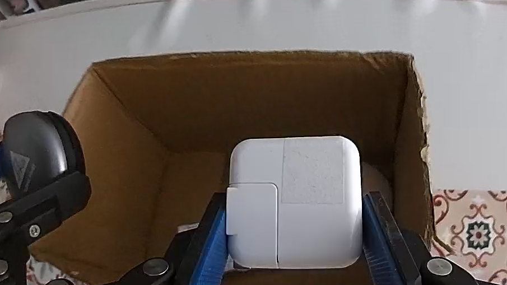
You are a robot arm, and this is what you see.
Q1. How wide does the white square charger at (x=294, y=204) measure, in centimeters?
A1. 4.3 cm.

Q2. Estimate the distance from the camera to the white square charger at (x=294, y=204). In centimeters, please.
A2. 10.5 cm.

